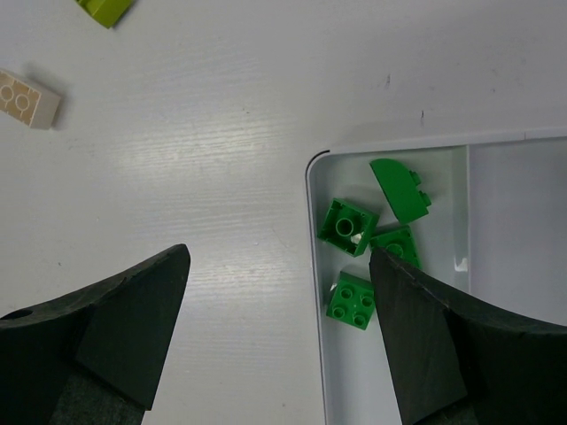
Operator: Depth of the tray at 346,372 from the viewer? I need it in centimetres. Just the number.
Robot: 28.8
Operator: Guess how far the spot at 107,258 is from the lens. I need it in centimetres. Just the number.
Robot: 31.3
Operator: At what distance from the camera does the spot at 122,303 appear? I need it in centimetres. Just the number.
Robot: 9.3
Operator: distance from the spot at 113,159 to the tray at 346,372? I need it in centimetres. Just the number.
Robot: 26.7
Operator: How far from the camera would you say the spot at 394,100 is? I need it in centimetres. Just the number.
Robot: 25.3
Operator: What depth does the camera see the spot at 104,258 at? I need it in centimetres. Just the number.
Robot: 31.3
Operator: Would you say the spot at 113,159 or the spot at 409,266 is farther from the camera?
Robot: spot at 113,159
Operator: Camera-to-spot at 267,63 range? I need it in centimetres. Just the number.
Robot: 26.3
